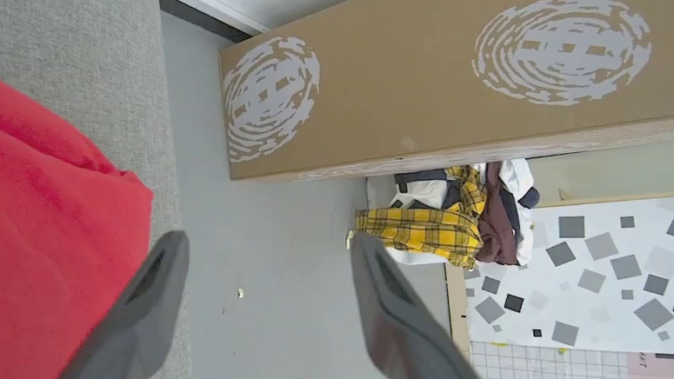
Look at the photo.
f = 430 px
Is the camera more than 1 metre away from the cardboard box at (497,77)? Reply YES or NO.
NO

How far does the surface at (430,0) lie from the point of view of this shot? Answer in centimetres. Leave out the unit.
61.1

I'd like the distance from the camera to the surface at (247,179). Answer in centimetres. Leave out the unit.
76.1

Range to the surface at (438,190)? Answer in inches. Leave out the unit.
43.3

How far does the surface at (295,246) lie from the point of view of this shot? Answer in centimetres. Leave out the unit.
91.1

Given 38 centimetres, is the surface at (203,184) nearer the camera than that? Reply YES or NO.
NO

